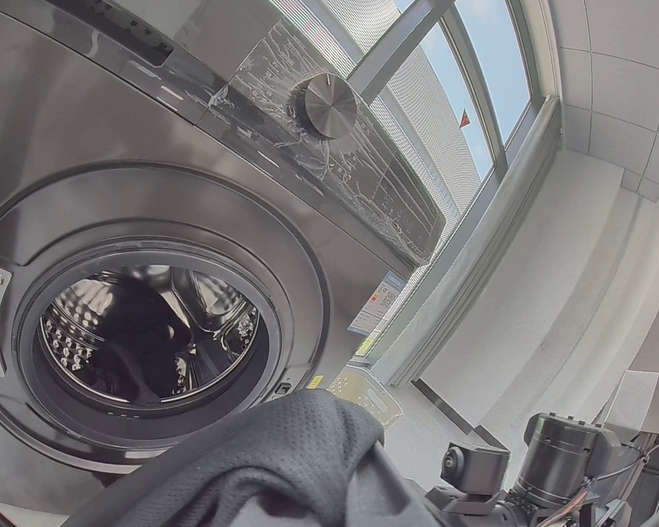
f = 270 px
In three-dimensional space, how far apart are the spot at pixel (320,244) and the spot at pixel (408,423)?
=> 1767 millimeters
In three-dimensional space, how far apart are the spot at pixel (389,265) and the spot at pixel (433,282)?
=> 1767 millimeters
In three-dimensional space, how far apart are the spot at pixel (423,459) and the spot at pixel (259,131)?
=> 1704 millimeters
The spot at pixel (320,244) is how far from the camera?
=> 302 millimeters
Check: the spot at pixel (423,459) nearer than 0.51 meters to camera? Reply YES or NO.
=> NO
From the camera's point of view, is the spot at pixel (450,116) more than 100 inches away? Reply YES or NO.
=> NO
